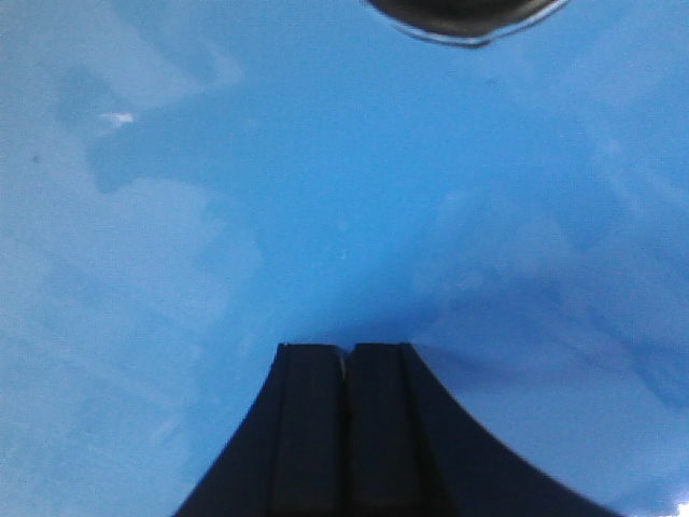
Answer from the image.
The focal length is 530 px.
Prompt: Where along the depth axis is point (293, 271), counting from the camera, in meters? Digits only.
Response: 0.102

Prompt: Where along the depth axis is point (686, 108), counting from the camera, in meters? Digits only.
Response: 0.090

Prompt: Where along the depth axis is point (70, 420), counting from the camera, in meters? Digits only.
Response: 0.115

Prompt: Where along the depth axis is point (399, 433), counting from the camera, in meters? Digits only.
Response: 0.075

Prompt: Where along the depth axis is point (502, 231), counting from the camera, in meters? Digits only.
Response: 0.101

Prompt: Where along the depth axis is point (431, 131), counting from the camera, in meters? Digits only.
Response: 0.096

